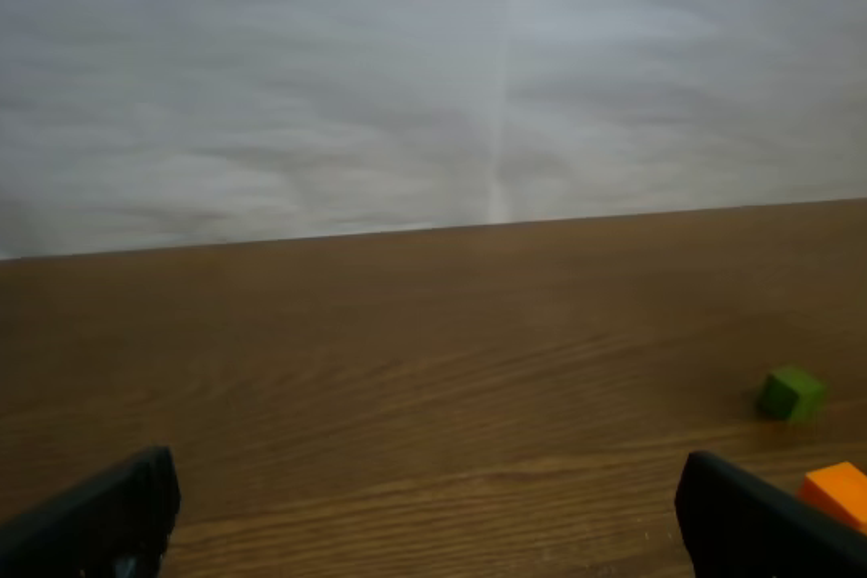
fingertip-to-green cube at (790,402) lateral offset: 9.7 inches to the right
fingertip-to-orange cube at (840,490) lateral offset: 7.0 inches to the right
in-hand camera vertical offset from the gripper axis to the orange cube at (840,490): 4.1 inches down
forward gap from the jaw tips along the gripper's pointing direction to the orange cube at (840,490): 4.1 inches
